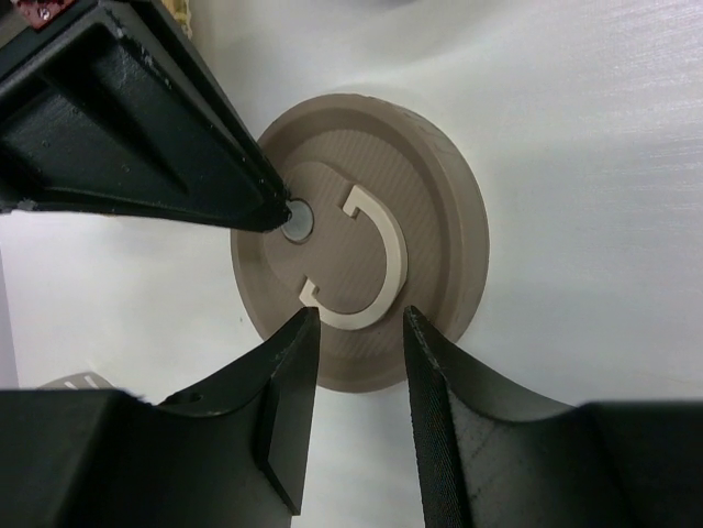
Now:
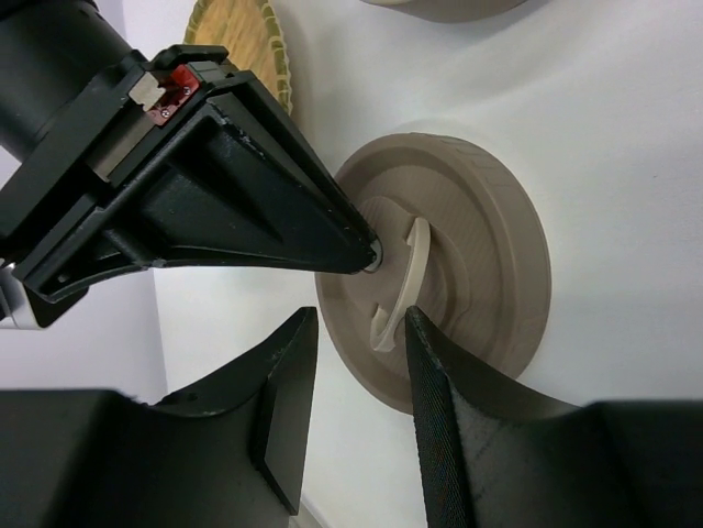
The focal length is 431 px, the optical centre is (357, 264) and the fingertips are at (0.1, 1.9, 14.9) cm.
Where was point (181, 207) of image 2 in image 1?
[59, 139]
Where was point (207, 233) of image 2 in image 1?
[92, 174]
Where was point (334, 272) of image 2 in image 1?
[245, 230]
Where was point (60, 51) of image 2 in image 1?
out of view
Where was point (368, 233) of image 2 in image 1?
[282, 189]
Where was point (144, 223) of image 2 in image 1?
[6, 156]
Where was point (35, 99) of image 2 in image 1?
out of view
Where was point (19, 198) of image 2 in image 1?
out of view
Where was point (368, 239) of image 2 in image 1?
[283, 196]
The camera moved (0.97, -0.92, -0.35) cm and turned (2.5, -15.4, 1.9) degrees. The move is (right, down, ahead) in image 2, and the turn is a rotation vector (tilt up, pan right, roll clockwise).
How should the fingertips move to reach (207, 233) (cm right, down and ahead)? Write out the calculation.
Match in image 1: (92, 174)
Lens distortion: small, but the shift is too small to rely on once the turn is undone
Depth by eye ≈ 15.7 cm
Right of the camera = (x - centre x) · depth / focal length = (207 - 357) · 15.7 / 431 = -5.5 cm
Down from the camera = (y - centre y) · depth / focal length = (233 - 264) · 15.7 / 431 = -1.1 cm
From the fingertips = (right, down, depth) - fingertips = (-5.5, -1.1, 15.7) - (0.1, 1.9, 14.9) = (-5.6, -3.0, 0.8) cm
Between the fingers? no
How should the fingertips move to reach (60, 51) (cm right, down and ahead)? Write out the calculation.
Match in image 1: out of view, so can't triangulate
Depth by eye ≈ 13.1 cm
Right of the camera = (x - centre x) · depth / focal length = (60 - 357) · 13.1 / 431 = -9.0 cm
Down from the camera = (y - centre y) · depth / focal length = (51 - 264) · 13.1 / 431 = -6.5 cm
From the fingertips = (right, down, depth) - fingertips = (-9.0, -6.5, 13.1) - (0.1, 1.9, 14.9) = (-9.1, -8.4, -1.8) cm
Between the fingers? no
